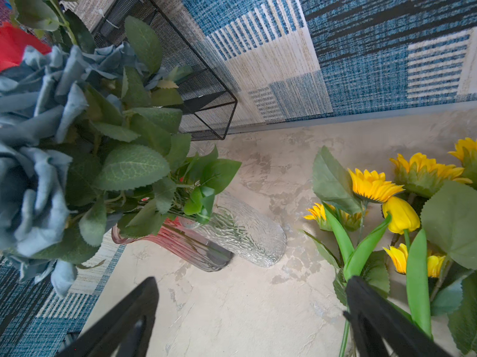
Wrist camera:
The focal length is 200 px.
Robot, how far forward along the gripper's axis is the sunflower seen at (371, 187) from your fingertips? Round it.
18 centimetres
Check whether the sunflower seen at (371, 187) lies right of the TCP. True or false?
true
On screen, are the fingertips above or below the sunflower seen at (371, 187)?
below
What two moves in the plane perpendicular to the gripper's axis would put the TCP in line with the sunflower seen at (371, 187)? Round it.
right: 16 centimetres, down: 5 centimetres
